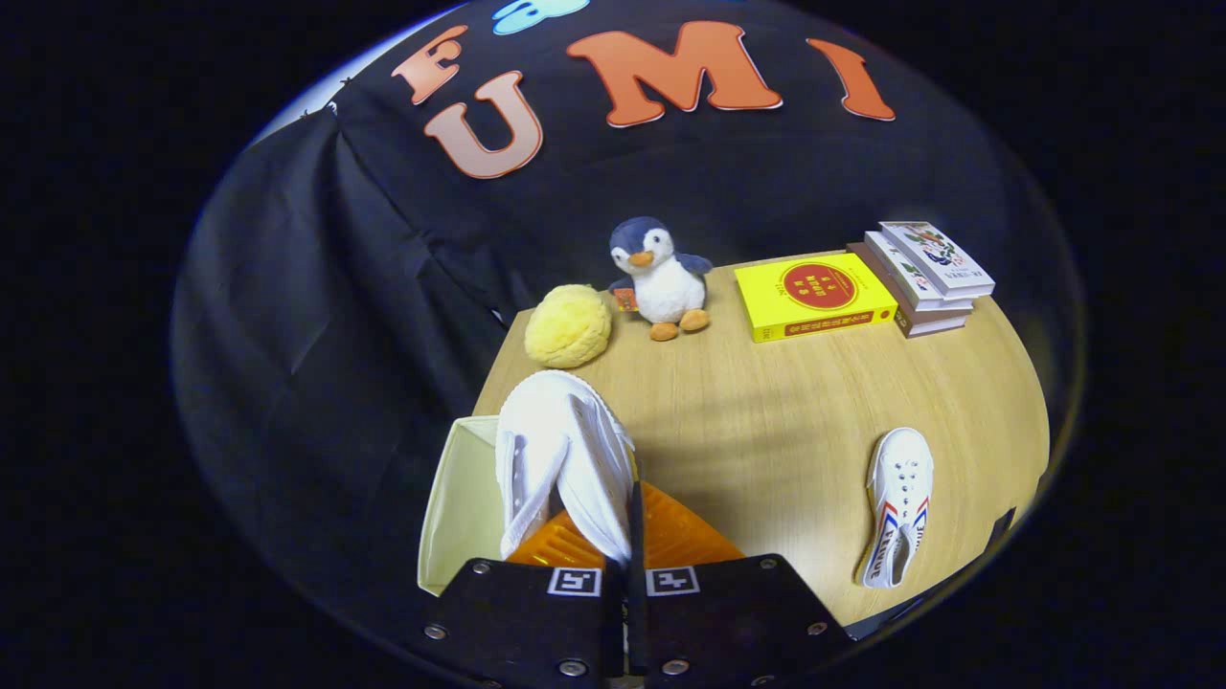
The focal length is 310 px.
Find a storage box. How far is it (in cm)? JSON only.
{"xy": [461, 497], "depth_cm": 31.7}
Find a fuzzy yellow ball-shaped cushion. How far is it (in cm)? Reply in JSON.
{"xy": [568, 326], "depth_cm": 51.7}
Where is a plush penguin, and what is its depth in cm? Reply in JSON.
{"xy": [662, 278], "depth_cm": 49.3}
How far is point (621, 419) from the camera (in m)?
0.471
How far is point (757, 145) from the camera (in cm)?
44.3
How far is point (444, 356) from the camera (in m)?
0.947
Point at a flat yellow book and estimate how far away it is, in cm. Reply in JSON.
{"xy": [815, 296], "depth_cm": 44.4}
